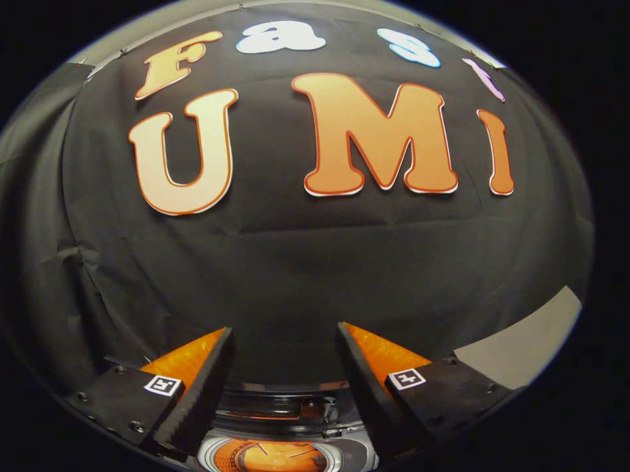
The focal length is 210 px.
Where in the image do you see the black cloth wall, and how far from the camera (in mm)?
(278, 263), 484 mm

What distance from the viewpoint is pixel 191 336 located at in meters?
0.61

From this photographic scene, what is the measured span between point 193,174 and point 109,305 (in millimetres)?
590

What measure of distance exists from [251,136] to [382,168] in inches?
10.86

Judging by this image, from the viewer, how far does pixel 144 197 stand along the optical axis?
424 mm

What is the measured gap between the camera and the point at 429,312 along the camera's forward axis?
1.805ft

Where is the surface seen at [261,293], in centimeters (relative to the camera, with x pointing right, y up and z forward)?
(-13.3, -16.8, 51.7)

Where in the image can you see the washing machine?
(278, 419)

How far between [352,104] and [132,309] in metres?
0.95

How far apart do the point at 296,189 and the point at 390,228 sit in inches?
8.86

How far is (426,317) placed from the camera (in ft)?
1.83

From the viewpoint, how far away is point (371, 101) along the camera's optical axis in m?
0.36

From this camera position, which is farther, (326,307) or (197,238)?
(326,307)

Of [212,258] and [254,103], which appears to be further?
[212,258]

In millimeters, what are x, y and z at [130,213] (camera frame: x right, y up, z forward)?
(-517, 83, 445)

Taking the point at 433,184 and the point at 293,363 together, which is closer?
the point at 433,184

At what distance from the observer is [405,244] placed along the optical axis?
1.549 feet

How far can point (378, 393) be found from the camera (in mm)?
63

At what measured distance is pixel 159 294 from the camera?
0.55 m
